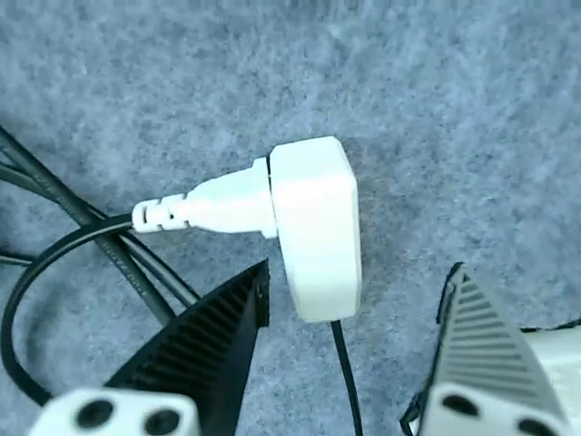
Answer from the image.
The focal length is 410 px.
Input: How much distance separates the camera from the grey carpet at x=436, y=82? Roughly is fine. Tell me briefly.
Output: 5 inches or so.
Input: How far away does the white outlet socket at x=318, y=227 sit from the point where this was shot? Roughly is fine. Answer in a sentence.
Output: That's 4 inches.
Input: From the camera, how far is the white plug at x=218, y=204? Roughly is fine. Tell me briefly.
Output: Roughly 4 inches.
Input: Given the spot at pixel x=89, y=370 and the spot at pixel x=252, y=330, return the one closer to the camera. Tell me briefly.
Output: Looks like the spot at pixel x=252, y=330.
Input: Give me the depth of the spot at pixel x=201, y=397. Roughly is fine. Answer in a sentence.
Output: It's roughly 3 inches from the lens.
